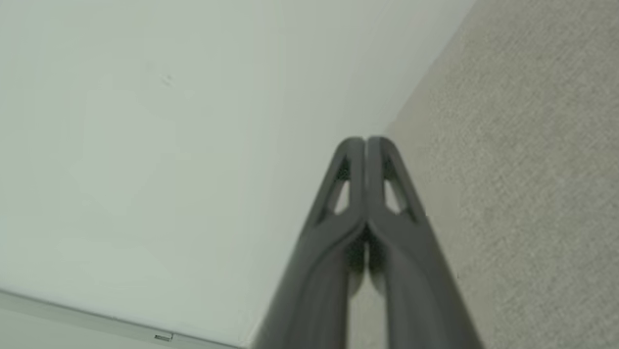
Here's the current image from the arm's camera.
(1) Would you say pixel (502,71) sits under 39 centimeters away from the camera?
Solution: yes
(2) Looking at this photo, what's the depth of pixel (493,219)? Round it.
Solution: About 25 centimeters from the camera.
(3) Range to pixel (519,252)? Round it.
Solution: Estimated at 22 centimeters.
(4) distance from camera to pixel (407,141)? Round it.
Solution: Roughly 41 centimeters.
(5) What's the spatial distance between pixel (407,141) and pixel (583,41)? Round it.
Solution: Estimated: 19 centimeters.
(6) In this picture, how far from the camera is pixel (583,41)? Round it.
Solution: Somewhere near 23 centimeters.
